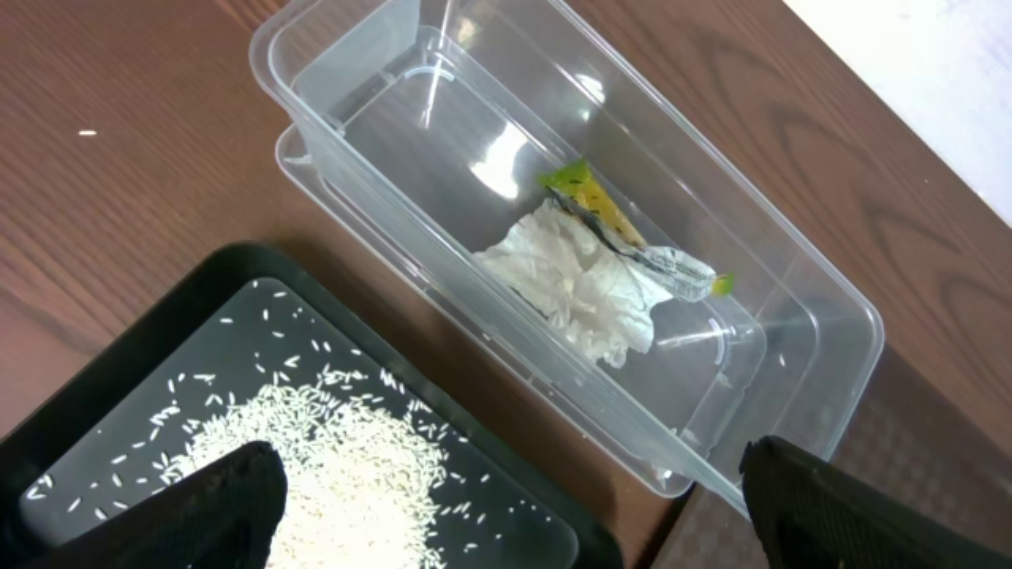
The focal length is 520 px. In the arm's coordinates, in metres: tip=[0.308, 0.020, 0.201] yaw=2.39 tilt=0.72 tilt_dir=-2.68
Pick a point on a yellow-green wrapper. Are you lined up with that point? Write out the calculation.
Yellow-green wrapper: at (598, 206)
Going straight down, the gripper lands at: (397, 417)
Offset right in the picture: about 0.112 m
Offset up in the picture: about 0.126 m
Picture right, in the arm's axes = (cos(yaw), sin(yaw)) = (cos(2.39), sin(2.39)) = (-0.731, 0.683)
Picture up, in the arm's axes = (-sin(yaw), cos(yaw)) = (-0.683, -0.731)
Move = offset right * picture right + offset up * picture up = 0.112 * (-0.731, 0.683) + 0.126 * (-0.683, -0.731) = (-0.168, -0.016) m
New position = tip + move = (0.308, 0.020) + (-0.168, -0.016) = (0.140, 0.004) m
Distance to move = sqrt((-0.168)^2 + (-0.016)^2) = 0.169 m
Lined up (within 0.02 m)? 0.169 >= 0.02, so no
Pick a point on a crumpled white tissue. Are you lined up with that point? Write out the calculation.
Crumpled white tissue: at (577, 285)
Going straight down, the gripper lands at: (397, 417)
Offset right in the picture: about 0.095 m
Offset up in the picture: about 0.075 m
Picture right, in the arm's axes = (cos(yaw), sin(yaw)) = (cos(2.39), sin(2.39)) = (-0.731, 0.683)
Picture up, in the arm's axes = (-sin(yaw), cos(yaw)) = (-0.683, -0.731)
Move = offset right * picture right + offset up * picture up = 0.095 * (-0.731, 0.683) + 0.075 * (-0.683, -0.731) = (-0.121, 0.010) m
New position = tip + move = (0.308, 0.020) + (-0.121, 0.010) = (0.187, 0.030) m
Distance to move = sqrt((-0.121)^2 + 0.010^2) = 0.121 m
Lined up (within 0.02 m)? 0.121 >= 0.02, so no
